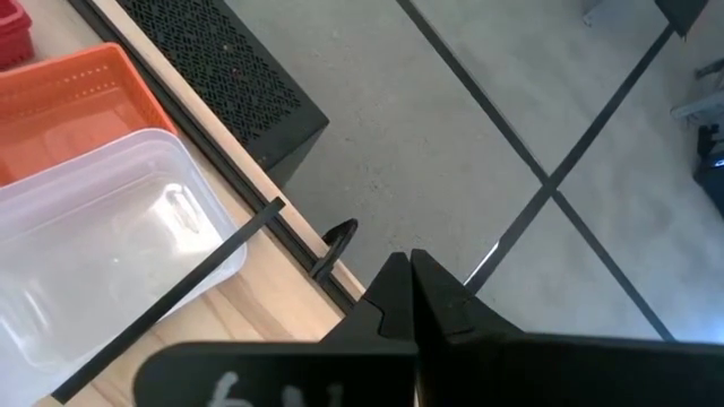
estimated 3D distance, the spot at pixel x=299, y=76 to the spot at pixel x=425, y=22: 0.77 m
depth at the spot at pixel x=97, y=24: 0.44 m
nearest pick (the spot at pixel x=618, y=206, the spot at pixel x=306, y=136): the spot at pixel x=306, y=136
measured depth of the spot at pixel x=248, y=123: 0.77 m
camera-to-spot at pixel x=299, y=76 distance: 1.49 m
